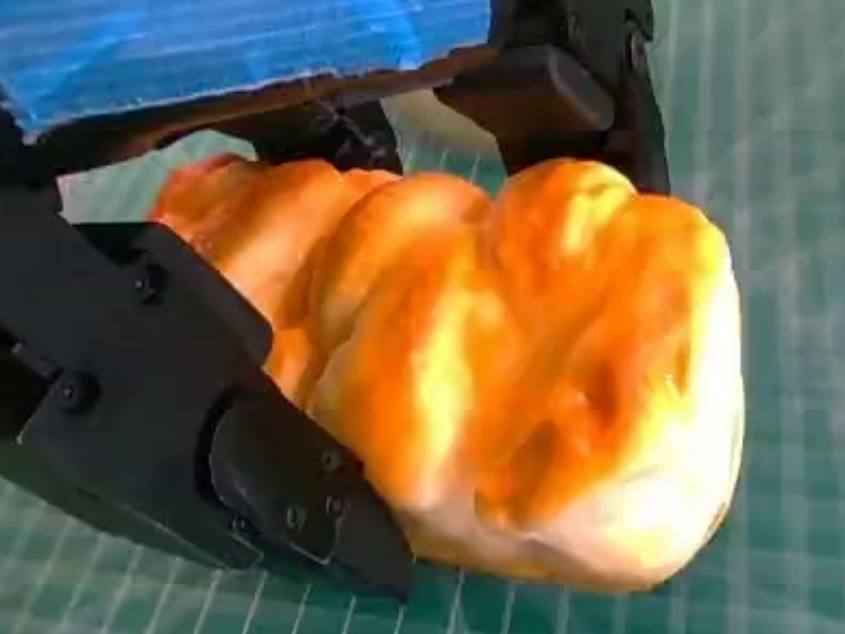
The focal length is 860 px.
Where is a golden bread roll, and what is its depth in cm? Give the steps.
Position in the image: (521, 354)
Edge pixels: (445, 561), (450, 177)
Span in the image = √((450 − 445)² + (561 − 177)²) = 384 px
True span ≈ 5.5 cm
Distance = focal length × true span / span in the image = 860 × 5.5 / 384 = 12.3 cm
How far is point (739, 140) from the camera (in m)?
0.213
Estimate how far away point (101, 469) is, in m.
0.077
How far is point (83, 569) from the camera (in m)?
0.171
